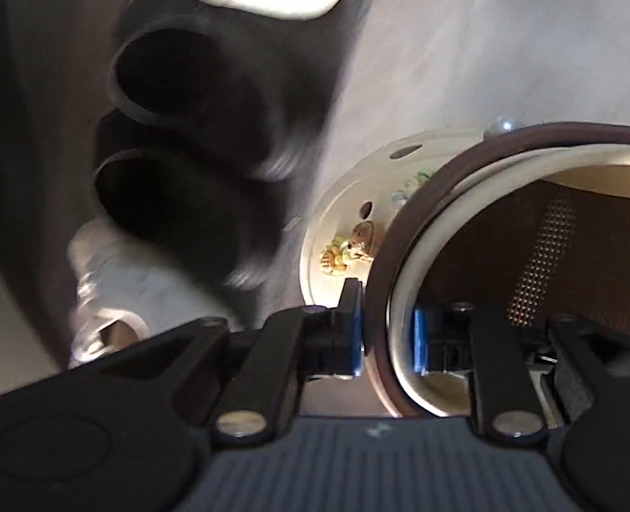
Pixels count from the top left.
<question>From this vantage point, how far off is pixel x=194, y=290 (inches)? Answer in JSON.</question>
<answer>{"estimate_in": 18.2}</answer>
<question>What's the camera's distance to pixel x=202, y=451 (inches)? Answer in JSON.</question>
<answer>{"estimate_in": 2.4}</answer>
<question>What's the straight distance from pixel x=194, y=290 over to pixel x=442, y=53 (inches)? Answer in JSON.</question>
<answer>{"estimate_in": 12.5}</answer>
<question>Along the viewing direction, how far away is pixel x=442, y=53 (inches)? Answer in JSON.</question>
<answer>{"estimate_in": 11.7}</answer>
